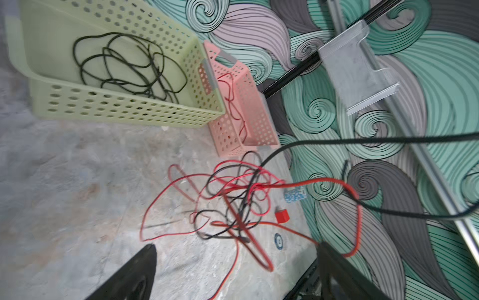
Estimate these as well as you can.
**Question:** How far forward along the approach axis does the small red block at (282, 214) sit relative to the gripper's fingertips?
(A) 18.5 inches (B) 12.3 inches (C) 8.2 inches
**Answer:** B

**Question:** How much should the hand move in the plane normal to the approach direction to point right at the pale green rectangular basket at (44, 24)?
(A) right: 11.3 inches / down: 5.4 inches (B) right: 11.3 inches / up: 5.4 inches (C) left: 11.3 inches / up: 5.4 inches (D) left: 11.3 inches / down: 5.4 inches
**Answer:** C

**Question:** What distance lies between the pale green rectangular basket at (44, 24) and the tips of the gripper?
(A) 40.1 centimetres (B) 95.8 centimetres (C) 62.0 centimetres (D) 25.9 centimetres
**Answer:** A

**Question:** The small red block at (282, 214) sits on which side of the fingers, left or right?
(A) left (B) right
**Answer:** B

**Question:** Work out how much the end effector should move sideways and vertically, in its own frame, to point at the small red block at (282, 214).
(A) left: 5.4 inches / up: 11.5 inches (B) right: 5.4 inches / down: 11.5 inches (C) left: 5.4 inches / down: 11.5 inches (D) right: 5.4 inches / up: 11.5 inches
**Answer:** B

